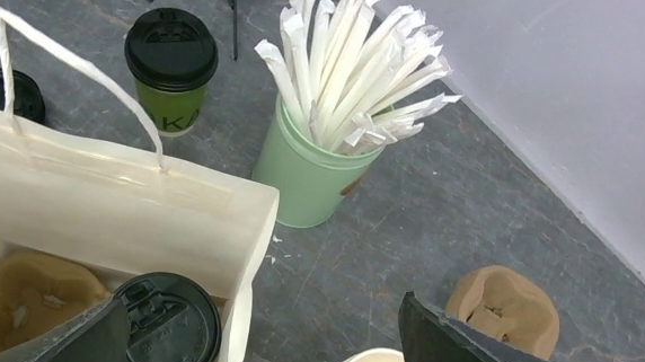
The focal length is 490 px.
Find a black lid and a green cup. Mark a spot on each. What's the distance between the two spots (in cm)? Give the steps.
Black lid: pixel (169, 42), depth ≈ 46.4 cm
Green cup: pixel (315, 175), depth ≈ 44.4 cm
Difference across the image ≈ 19.0 cm
Depth difference = 46.4 − 44.4 = 2.0 cm
Straight-line distance = √(difference across the image² + depth difference²) = √(19.0² + 2.0²) = 19.1 cm
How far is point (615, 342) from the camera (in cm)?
59.3
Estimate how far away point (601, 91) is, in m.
0.564
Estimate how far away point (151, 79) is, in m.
0.457
